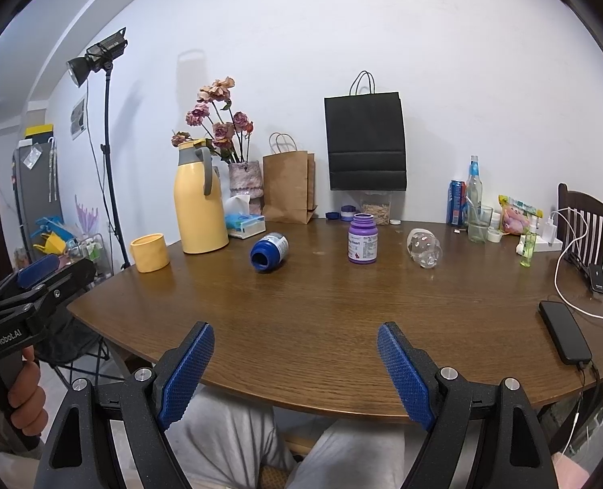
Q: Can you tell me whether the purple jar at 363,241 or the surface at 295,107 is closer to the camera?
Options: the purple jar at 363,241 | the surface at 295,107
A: the purple jar at 363,241
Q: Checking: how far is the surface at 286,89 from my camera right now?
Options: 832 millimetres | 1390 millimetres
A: 832 millimetres
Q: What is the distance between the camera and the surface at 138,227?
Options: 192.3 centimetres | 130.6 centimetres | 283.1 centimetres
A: 130.6 centimetres
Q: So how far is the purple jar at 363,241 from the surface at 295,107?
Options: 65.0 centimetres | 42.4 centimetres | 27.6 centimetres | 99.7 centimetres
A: 65.0 centimetres
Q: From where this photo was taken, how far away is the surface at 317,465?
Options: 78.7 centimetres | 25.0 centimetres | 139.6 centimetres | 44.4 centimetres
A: 25.0 centimetres
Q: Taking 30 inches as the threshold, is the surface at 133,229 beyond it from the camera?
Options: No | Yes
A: Yes
